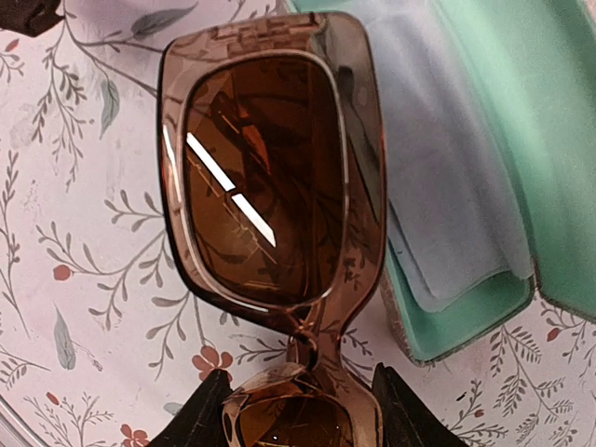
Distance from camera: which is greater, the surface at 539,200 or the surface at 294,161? the surface at 539,200
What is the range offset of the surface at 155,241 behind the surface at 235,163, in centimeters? around 5.3 cm
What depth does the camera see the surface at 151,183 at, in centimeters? around 11.4 cm
